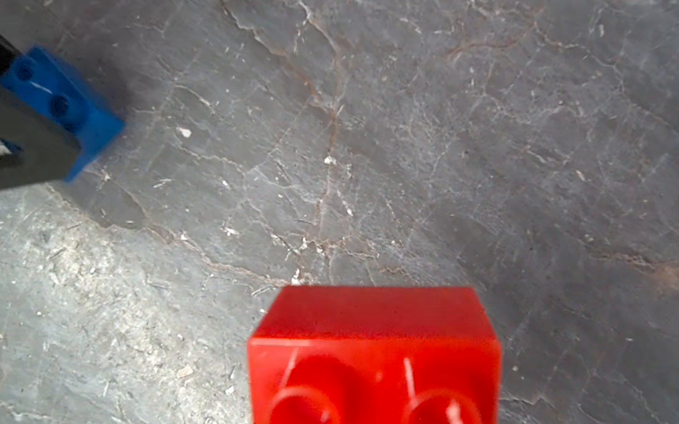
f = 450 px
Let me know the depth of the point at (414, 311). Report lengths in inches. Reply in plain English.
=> The distance from the camera to the point at (414, 311) is 2.5 inches.
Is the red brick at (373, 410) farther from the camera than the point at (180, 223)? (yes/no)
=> no
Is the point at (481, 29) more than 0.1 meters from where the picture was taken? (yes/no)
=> yes
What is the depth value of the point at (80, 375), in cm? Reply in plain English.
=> The distance from the camera to the point at (80, 375) is 18.1 centimeters.
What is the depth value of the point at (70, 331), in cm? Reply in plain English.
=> The point at (70, 331) has a depth from the camera of 18.2 centimeters.
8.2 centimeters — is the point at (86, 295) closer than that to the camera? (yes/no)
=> no
